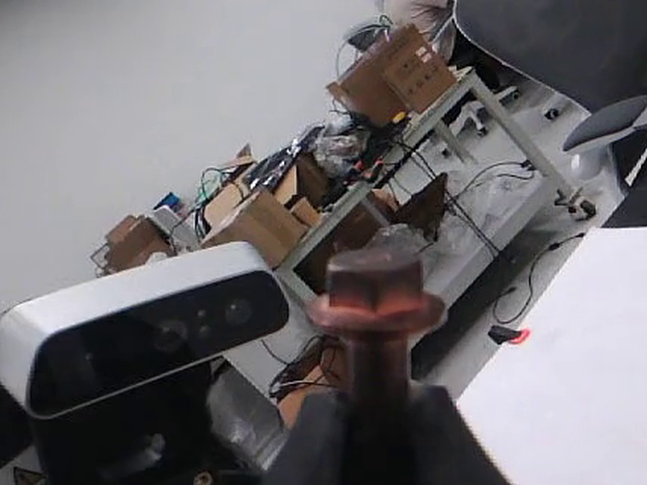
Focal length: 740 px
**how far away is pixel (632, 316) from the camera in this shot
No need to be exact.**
0.6 meters

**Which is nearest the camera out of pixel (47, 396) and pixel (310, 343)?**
pixel (47, 396)

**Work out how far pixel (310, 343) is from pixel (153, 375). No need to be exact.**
2.4 meters

